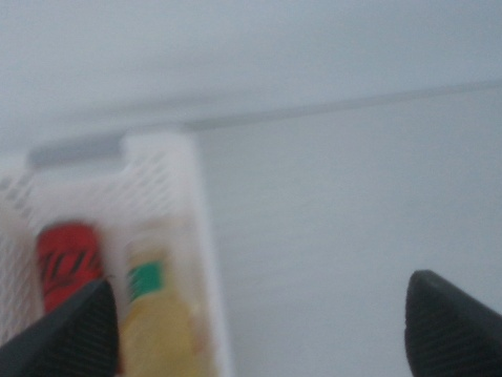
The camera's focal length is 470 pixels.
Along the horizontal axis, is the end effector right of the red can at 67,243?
Yes.
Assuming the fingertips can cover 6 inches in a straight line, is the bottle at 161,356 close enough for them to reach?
No.
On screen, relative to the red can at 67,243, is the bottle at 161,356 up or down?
Down.
